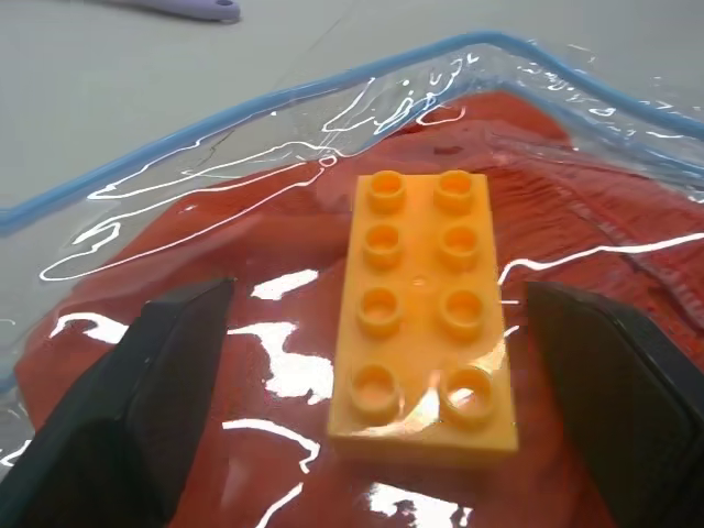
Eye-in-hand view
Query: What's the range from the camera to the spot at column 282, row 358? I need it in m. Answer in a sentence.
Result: Along the camera's viewing axis, the spot at column 282, row 358 is 0.098 meters out.
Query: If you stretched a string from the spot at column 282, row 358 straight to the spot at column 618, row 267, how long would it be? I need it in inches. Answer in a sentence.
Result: distance from the spot at column 282, row 358 to the spot at column 618, row 267 is roughly 3.2 inches
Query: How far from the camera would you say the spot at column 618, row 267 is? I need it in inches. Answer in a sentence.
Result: Along the camera's viewing axis, the spot at column 618, row 267 is 4.1 inches out.
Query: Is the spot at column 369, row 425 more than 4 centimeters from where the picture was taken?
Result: yes
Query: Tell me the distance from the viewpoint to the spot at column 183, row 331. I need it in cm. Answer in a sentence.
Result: The z-distance from the camera to the spot at column 183, row 331 is 7.1 centimeters.
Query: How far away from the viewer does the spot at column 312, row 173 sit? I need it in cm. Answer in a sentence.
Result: The distance between the lens and the spot at column 312, row 173 is 12.8 centimeters.
